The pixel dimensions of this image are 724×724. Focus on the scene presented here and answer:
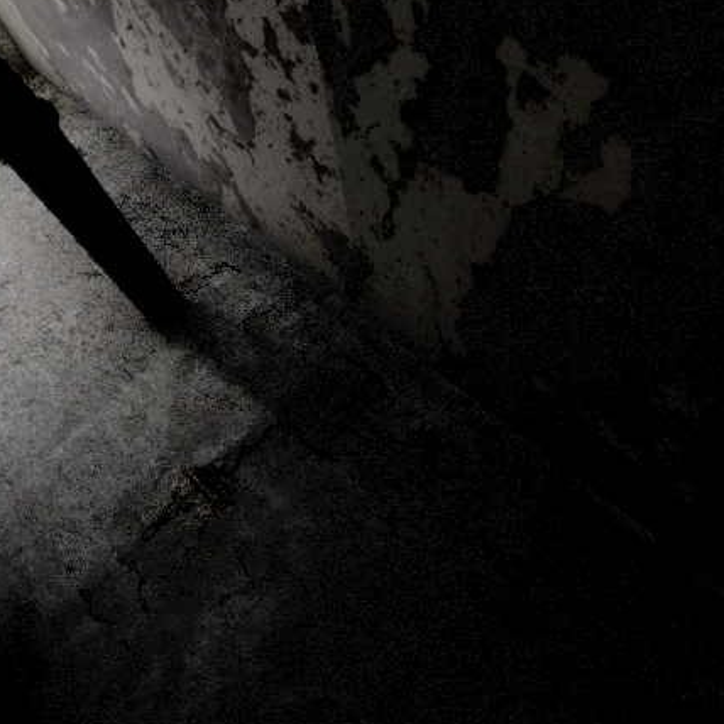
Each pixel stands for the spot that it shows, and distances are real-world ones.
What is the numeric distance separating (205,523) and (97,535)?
134cm

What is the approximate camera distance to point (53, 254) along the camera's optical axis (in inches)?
335

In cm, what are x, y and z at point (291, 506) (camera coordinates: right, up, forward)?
(-84, -172, 639)

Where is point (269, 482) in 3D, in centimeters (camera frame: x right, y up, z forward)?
(-113, -147, 654)

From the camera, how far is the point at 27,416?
287 inches

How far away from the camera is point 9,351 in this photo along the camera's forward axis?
25.6 ft

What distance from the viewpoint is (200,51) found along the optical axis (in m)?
5.29

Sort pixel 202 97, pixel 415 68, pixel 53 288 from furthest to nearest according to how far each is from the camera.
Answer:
pixel 53 288 > pixel 202 97 > pixel 415 68

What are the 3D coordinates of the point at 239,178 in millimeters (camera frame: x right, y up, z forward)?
(-1589, 2360, 7018)

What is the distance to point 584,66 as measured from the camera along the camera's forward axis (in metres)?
2.64

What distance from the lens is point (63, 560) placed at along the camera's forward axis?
6.37 metres

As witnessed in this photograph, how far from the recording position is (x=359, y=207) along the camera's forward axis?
17.3 ft

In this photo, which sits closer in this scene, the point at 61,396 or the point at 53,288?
the point at 61,396

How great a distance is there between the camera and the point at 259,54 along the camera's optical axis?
4.59m

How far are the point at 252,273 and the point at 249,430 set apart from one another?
8.00 ft

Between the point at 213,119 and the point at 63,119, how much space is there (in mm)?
5528

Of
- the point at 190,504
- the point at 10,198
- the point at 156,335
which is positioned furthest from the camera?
the point at 10,198

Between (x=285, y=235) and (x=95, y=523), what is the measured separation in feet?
14.3

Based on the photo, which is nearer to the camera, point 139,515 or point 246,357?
point 139,515

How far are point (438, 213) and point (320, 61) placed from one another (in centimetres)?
143

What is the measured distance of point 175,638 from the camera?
5875 millimetres

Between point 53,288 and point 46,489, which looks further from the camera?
point 53,288

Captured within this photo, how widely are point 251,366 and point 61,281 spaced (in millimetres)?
3480
